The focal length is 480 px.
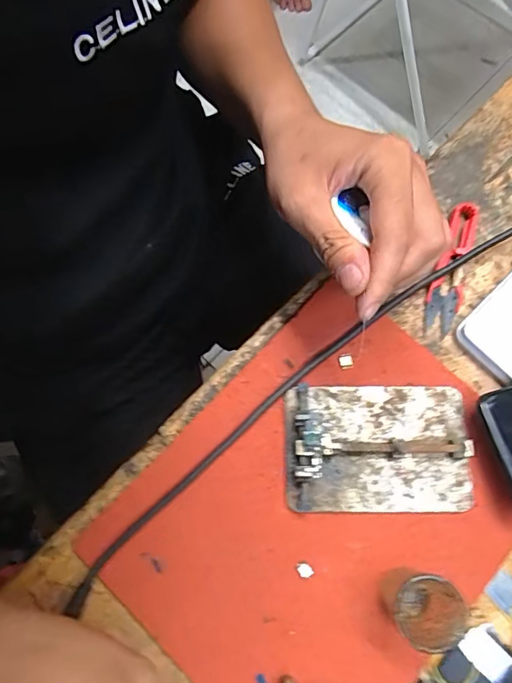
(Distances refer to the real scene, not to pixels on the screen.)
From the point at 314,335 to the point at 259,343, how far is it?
0.04m

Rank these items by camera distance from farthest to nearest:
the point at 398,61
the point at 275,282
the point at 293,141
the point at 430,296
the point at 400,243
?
1. the point at 398,61
2. the point at 275,282
3. the point at 430,296
4. the point at 293,141
5. the point at 400,243

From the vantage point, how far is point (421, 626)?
0.28 meters

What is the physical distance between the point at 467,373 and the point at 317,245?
15.3 centimetres

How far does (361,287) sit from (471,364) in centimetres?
13.5

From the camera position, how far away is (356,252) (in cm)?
25.6

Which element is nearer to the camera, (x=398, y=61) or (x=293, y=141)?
(x=293, y=141)

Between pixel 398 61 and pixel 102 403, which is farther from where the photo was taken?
pixel 398 61

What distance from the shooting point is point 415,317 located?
347 millimetres

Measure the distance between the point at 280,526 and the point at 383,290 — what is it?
0.16 metres

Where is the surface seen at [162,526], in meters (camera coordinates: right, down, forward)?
(-0.060, 0.119, 0.309)

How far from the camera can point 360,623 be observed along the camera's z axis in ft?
0.96

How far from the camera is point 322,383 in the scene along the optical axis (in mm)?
329

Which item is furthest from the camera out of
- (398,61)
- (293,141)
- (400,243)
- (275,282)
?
(398,61)

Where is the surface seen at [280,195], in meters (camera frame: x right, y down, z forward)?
(0.014, -0.082, 0.271)

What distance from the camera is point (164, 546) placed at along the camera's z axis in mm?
305

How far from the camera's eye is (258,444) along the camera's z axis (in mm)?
321

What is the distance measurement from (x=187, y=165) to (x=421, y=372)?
26.2cm

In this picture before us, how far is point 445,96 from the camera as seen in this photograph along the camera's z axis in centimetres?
120.0

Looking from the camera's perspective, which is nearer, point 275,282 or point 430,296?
point 430,296

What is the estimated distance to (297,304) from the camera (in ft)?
1.15

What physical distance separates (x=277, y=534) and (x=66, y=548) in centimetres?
13.6

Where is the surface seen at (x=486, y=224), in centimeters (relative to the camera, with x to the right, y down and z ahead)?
(17.3, -8.8, 36.2)
